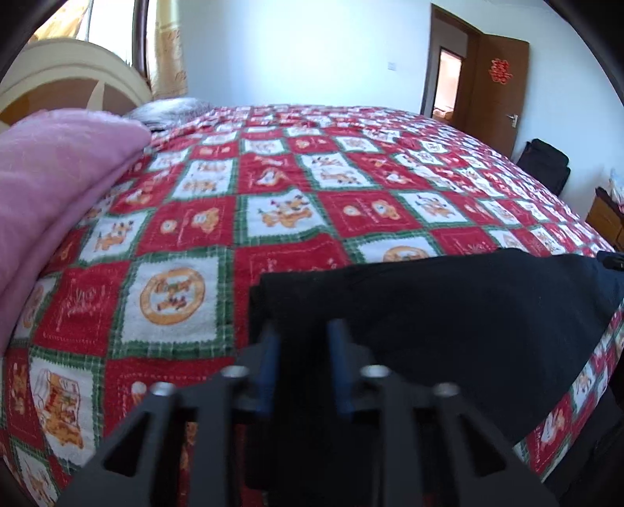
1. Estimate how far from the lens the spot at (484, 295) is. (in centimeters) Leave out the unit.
13.7
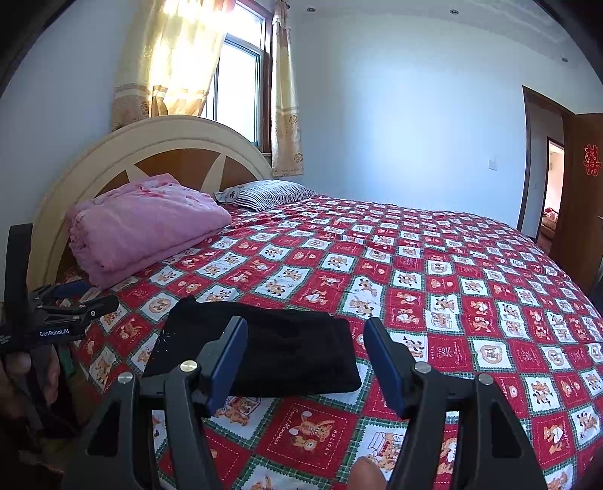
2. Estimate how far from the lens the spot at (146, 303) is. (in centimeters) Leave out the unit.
42.0
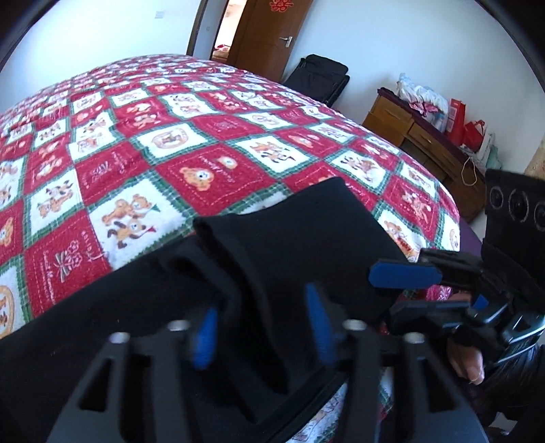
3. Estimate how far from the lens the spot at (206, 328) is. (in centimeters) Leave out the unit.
8.5
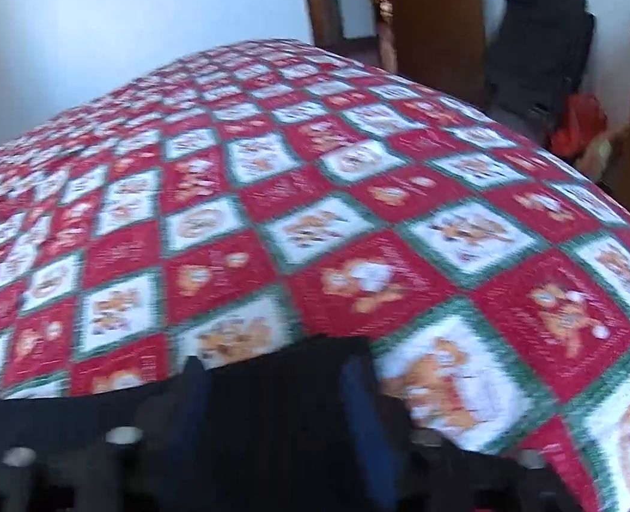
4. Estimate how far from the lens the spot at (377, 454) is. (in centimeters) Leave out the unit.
8.1
